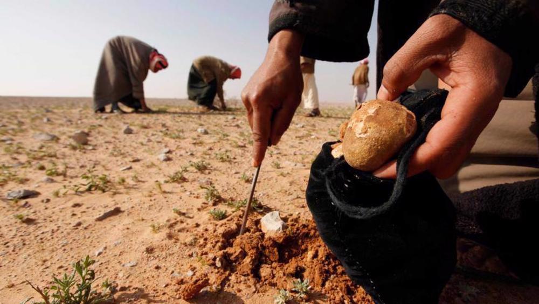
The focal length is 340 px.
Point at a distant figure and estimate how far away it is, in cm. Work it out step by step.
Position in the image: (125, 74)
Edges: (103, 112), (142, 41)
Span in pixels = sqrt((142 - 103)**2 + (112 - 41)**2) = 81 px
Physical span ~ 108.0 cm
Distance = focal length * physical span / span in pixels = 340 * 108.0 / 81 = 453.3 cm
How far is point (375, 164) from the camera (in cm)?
99.7
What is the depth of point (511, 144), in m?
1.35
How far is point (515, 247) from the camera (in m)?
1.28
